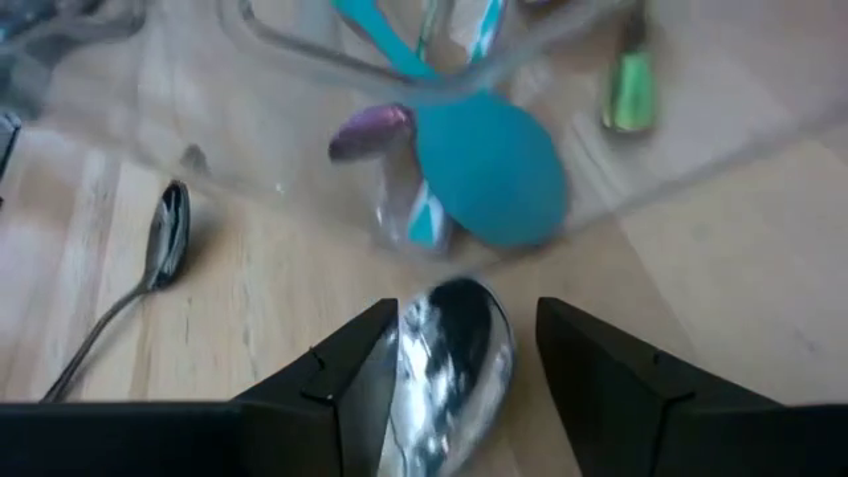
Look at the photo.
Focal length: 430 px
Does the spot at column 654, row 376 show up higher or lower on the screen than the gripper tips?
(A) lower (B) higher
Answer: A
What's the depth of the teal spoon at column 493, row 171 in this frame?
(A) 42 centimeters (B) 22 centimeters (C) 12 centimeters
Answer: C
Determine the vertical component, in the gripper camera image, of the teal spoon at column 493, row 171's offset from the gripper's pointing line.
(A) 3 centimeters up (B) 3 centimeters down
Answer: A
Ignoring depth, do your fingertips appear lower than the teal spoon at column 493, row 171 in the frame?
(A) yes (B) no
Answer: A
